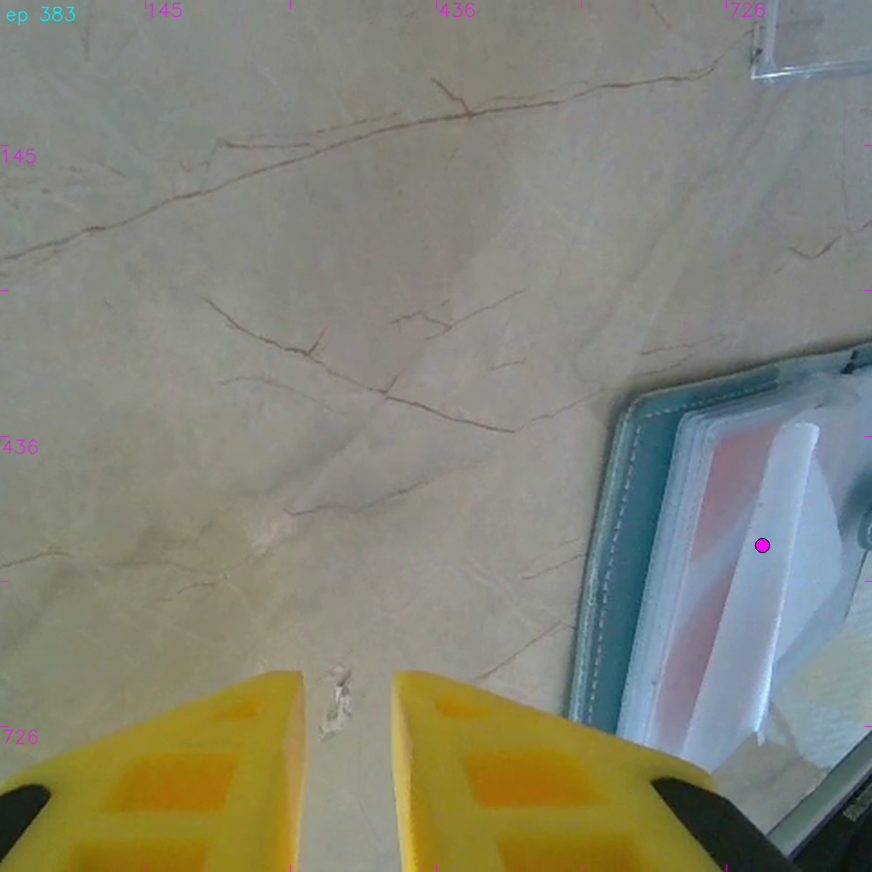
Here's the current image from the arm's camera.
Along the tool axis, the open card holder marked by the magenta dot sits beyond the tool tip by 6.8cm.
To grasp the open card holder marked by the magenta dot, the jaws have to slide right.
